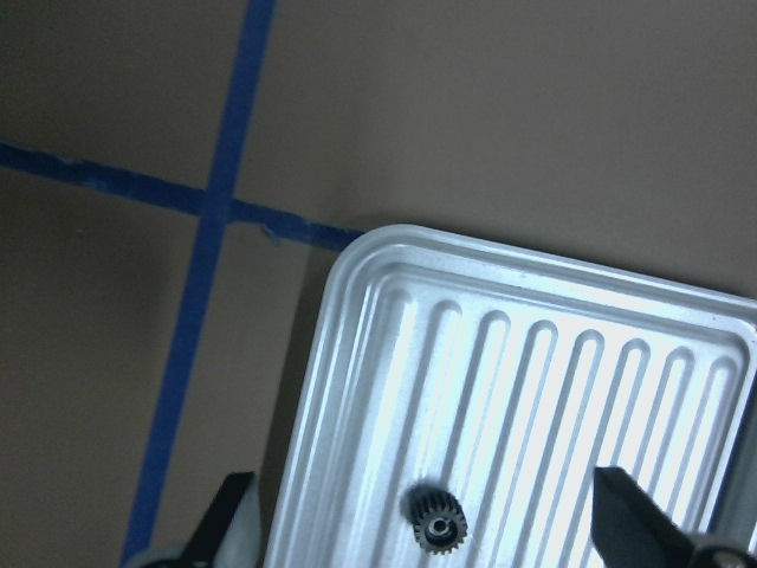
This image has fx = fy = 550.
Side of the small dark gear with respect to the end effector: left or right? Tell me briefly.
right
Left/right offset of the ribbed metal tray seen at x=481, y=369 with respect to the end effector? Tell me briefly.
From here, 2.9 cm to the right.
How far is the small dark gear displaced vertically from the end effector's aim, in the end effector frame? Tell me briefly.
Approximately 4.8 cm down.
How far in the gripper's pointing direction does the small dark gear lie beyond the fingertips? Tell me briefly.
Close to 6.0 cm.
What is the remaining forward travel for the fingers to reach the ribbed metal tray? Tell me briefly.
Around 6.5 cm forward.
Does the robot need to move its hand up or down, as its camera sees things, to point at the ribbed metal tray? Tell me briefly.
Go up.
